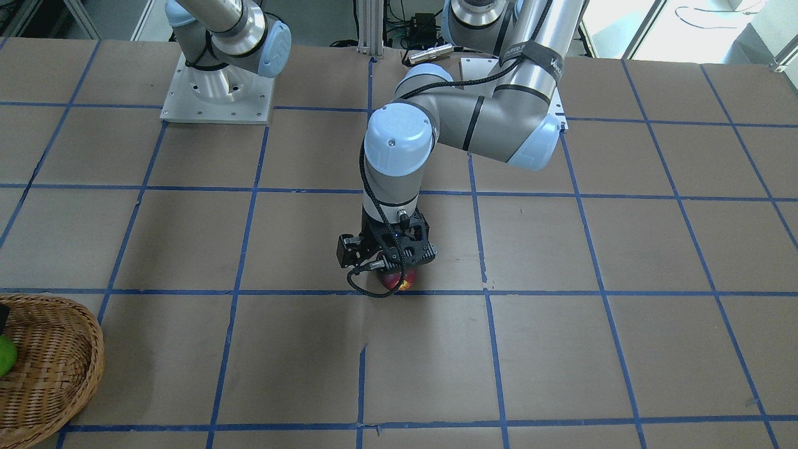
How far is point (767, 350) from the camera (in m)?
0.832
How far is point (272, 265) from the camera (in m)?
0.871
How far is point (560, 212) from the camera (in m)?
0.971
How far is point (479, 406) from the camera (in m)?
0.759
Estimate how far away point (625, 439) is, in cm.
74.3
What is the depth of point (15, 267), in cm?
84.2
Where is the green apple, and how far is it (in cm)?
(9, 352), 71.9 cm
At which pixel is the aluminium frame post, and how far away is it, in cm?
(371, 12), 108.9 cm
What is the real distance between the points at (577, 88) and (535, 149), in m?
0.738
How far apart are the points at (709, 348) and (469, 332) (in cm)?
46.0
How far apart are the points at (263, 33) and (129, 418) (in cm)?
73.4
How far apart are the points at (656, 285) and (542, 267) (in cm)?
23.4
